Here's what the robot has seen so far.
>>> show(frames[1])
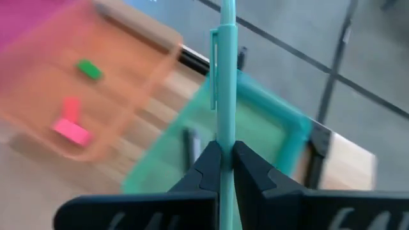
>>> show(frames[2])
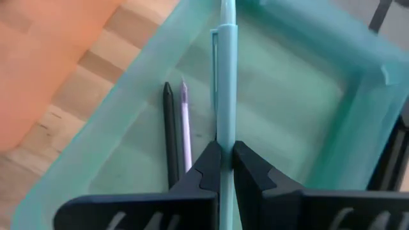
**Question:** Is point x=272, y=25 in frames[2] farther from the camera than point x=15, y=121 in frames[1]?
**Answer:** No

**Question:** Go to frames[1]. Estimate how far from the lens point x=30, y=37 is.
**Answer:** 12.0 in

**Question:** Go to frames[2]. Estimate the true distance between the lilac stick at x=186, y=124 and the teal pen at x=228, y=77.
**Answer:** 4.3 in

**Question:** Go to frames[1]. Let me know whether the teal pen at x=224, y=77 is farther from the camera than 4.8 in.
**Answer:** No

